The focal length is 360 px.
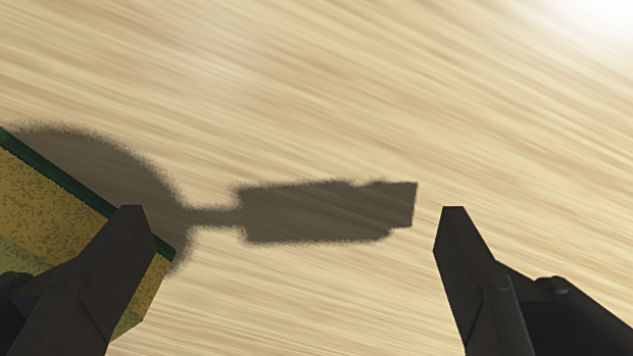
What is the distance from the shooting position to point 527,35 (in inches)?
4.21

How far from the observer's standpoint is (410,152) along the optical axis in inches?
5.11

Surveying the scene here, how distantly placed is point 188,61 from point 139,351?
0.173 meters

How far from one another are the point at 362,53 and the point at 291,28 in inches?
0.90

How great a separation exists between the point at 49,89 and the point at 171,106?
4.0cm

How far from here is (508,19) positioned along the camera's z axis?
10.5 centimetres

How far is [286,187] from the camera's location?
0.460 feet

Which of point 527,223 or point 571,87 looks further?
point 527,223

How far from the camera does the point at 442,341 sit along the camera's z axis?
19.1 centimetres

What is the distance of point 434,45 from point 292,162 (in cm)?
6.1

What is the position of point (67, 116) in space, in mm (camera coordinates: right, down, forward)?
(-86, -21, 127)

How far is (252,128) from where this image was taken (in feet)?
0.417

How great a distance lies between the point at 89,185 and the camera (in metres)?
0.143

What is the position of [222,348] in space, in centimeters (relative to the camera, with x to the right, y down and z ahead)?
(-5.2, 9.4, 20.2)

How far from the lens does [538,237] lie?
14.9 cm

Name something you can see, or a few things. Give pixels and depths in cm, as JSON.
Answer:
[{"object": "sponge", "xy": [54, 221], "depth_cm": 12.6}]

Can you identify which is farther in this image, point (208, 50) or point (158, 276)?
point (158, 276)

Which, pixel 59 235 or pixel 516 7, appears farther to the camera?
pixel 59 235
